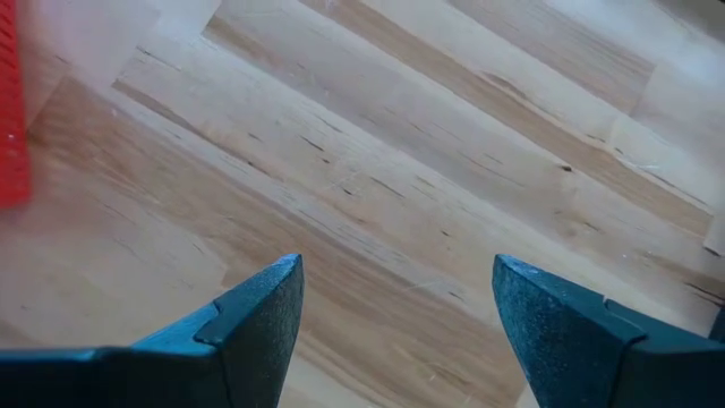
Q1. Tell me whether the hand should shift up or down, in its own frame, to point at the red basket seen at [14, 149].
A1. Up.

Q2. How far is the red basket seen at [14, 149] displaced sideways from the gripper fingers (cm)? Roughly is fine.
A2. Left 17 cm.

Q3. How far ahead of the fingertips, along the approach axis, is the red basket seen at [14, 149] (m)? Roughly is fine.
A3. 0.07 m.

